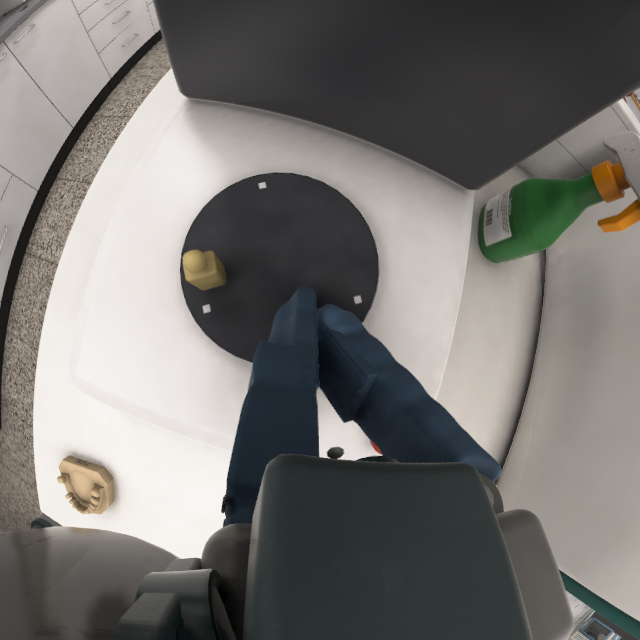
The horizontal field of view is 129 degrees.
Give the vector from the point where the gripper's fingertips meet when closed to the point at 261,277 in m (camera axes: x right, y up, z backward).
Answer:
(-0.028, 0.022, -0.005)

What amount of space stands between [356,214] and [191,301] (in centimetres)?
11.1

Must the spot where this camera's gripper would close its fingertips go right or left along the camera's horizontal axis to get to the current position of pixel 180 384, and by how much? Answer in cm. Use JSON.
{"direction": "left", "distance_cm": 8.1}

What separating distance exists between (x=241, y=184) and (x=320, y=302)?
0.288ft

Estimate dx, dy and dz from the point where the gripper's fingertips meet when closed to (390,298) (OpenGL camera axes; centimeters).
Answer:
(5.2, 1.2, -3.2)

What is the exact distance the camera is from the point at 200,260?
0.109 m

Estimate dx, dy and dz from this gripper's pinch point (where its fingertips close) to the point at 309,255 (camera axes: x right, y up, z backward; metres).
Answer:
(-0.001, 0.036, -0.010)

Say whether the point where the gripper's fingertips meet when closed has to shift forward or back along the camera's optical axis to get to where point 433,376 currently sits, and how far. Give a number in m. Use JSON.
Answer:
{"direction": "forward", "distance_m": 0.036}

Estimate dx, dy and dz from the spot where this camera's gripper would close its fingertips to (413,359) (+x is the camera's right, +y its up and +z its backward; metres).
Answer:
(0.069, -0.028, -0.033)

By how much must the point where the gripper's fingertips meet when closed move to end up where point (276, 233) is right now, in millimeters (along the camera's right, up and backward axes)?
(-20, 49, -7)

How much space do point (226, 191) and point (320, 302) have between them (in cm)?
8.9

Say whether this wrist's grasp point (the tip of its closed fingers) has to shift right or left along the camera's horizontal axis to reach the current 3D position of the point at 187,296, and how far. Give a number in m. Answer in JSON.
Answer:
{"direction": "left", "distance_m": 0.070}

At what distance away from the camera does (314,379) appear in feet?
0.274

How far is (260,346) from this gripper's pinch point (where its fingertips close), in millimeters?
63

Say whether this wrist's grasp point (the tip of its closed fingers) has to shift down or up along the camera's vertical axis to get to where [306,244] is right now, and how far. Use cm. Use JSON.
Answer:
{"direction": "up", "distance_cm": 4.2}

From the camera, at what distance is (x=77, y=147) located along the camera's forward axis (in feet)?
3.216

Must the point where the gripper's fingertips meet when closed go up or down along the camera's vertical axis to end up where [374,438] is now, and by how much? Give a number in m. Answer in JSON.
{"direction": "down", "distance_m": 0.048}

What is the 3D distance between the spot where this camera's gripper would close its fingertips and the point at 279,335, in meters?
0.039

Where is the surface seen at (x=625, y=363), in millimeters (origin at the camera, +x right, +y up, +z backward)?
(293, -42, -155)

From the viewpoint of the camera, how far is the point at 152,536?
0.700 ft
